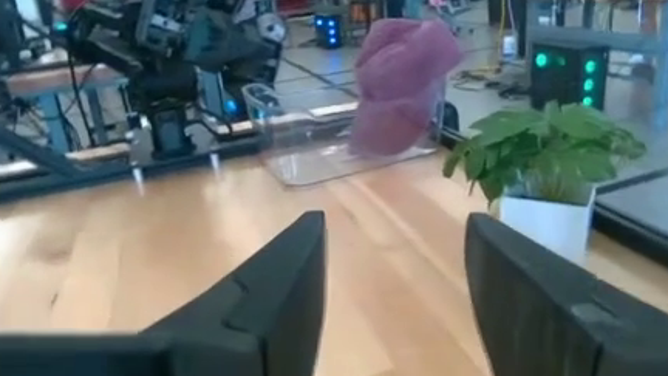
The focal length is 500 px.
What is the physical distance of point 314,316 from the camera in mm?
89

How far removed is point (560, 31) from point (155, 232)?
10.251 ft

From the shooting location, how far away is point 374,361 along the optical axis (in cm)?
34.7

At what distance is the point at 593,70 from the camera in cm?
281.7

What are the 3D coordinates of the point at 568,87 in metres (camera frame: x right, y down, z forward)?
(1.411, -0.606, 2.967)

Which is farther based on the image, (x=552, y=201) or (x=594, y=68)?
(x=594, y=68)

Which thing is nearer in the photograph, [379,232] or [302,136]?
[379,232]

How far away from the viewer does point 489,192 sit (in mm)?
396

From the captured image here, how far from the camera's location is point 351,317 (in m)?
0.39

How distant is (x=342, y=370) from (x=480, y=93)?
3.56 metres

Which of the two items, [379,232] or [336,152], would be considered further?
[336,152]

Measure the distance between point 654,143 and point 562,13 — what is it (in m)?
1.04

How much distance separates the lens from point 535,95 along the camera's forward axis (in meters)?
3.21

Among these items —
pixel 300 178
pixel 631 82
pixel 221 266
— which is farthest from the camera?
pixel 631 82

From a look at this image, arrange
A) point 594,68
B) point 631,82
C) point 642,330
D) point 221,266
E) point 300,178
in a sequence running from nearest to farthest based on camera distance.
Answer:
1. point 642,330
2. point 221,266
3. point 300,178
4. point 594,68
5. point 631,82

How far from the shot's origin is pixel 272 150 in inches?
30.00

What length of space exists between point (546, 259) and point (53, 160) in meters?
0.75

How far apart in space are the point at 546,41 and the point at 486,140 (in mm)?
2984

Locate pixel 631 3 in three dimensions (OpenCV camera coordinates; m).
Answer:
(1.652, -1.020, 2.689)

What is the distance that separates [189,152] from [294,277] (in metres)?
0.70

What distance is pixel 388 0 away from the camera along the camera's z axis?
4389 millimetres

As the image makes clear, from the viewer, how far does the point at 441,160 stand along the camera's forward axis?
2.180 feet

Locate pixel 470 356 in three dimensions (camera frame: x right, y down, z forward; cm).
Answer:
(9.2, 11.2, 34.0)
